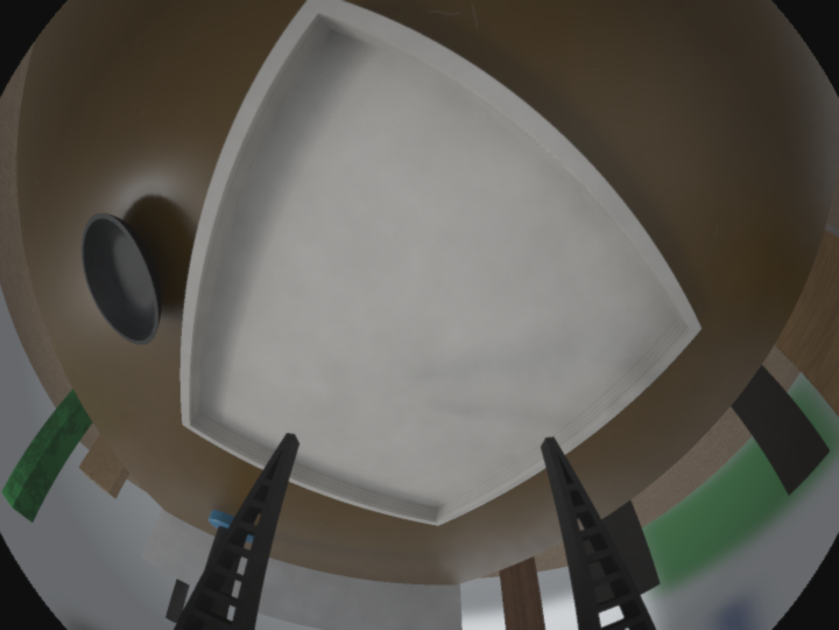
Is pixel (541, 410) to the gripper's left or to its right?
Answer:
right
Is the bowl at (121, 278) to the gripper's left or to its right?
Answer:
left
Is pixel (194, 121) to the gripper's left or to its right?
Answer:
left
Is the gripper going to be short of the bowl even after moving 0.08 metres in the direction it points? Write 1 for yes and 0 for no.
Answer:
0
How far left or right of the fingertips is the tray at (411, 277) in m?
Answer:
left by 0.004 metres
